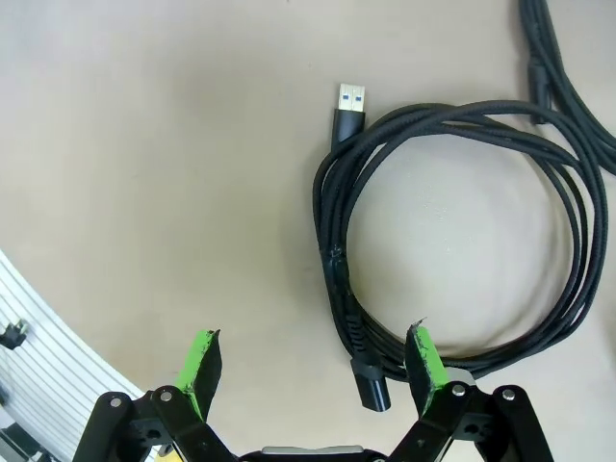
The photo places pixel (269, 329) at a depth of 19.5 centimeters.
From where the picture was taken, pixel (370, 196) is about 17.0 centimeters away.
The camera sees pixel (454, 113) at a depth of 13.2 centimeters.
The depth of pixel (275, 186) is 17.1 centimeters.
